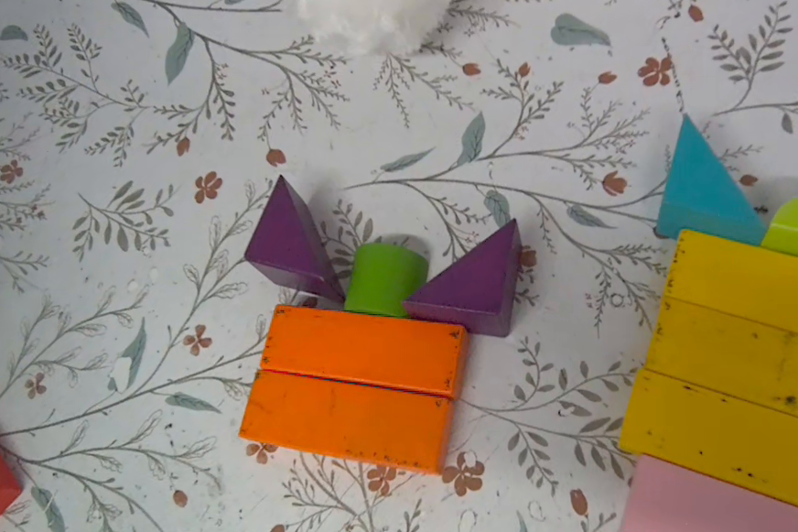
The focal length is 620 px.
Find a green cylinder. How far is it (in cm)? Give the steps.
Position in the image: (390, 272)
Edge pixels: (380, 315), (395, 244)
Span in pixels = sqrt((395 - 380)**2 + (315 - 244)**2) = 73 px
Physical span ~ 3.1 cm
Depth = focal length * physical span / span in pixels = 620 * 3.1 / 73 = 26.3 cm
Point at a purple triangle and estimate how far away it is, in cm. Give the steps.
Position in the image: (286, 253)
Edge pixels: (252, 264), (318, 236)
Span in pixels = sqrt((318 - 252)**2 + (264 - 236)**2) = 72 px
Physical span ~ 3.1 cm
Depth = focal length * physical span / span in pixels = 620 * 3.1 / 72 = 26.7 cm
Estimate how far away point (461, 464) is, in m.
0.261
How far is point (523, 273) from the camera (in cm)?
28.2
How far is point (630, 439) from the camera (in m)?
0.237
